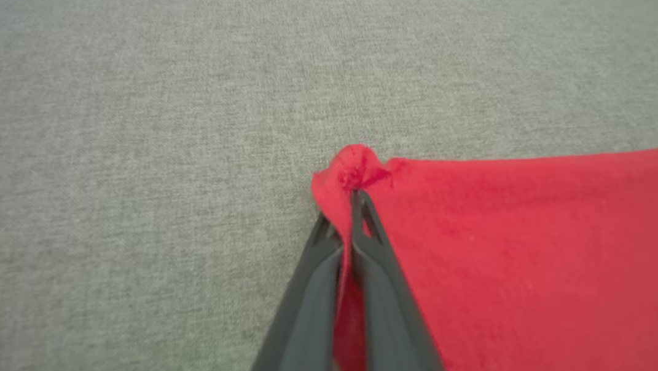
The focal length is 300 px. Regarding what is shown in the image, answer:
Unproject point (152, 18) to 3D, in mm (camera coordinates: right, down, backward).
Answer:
(-85, -81, -144)

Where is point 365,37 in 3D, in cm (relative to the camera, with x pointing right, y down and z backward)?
(1.8, -7.2, -14.5)

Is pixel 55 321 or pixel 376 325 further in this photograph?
pixel 55 321

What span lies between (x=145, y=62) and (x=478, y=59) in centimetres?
15.3

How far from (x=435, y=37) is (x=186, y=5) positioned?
0.414ft

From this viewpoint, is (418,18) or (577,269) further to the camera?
(418,18)

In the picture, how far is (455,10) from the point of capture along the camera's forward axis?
16.1 cm

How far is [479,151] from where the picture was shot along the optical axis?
119 mm

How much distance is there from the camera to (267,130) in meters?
0.119

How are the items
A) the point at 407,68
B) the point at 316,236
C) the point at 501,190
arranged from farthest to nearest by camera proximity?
the point at 407,68, the point at 501,190, the point at 316,236

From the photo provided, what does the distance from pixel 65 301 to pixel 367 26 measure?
163 mm

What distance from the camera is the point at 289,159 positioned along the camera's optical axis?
11.4cm

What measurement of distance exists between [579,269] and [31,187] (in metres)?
0.192

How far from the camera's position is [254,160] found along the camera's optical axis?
11.3cm

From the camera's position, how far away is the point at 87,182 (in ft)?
0.349

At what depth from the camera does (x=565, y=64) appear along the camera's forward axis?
0.146 meters

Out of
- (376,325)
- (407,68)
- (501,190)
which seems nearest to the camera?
(376,325)

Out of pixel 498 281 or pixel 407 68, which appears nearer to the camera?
pixel 498 281

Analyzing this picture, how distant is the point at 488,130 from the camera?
0.124 meters

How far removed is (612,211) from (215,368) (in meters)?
0.149

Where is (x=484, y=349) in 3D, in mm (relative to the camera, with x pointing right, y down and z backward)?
(45, 48, -85)

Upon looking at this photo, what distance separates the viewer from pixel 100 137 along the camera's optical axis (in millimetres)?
114
